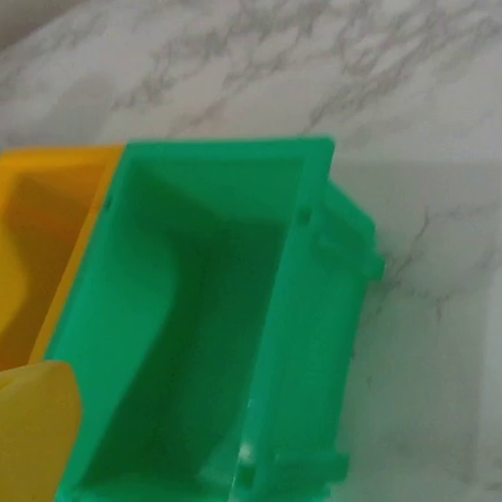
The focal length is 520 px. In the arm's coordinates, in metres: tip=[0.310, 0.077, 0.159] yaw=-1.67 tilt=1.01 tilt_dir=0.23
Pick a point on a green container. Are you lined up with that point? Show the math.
Green container: pixel (206, 330)
Going straight down, the gripper lands at: (498, 439)
Offset right in the image ≈ -0.152 m
Offset up in the image ≈ 0.058 m
Image right, in the arm's axes = (cos(yaw), sin(yaw)) = (cos(-1.67), sin(-1.67)) = (-0.099, -0.995)
Image up, in the arm's axes = (-sin(yaw), cos(yaw)) = (0.995, -0.099)
Move = offset right × image right + offset up × image up = -0.152 × (-0.099, -0.995) + 0.058 × (0.995, -0.099) = (0.073, 0.145) m
New position = tip + move = (0.310, 0.077) + (0.073, 0.145) = (0.383, 0.222) m
Length of the move = √(0.073² + 0.145²) = 0.162 m
Lined up (within 0.02 m)? 0.162 ≥ 0.02, so no
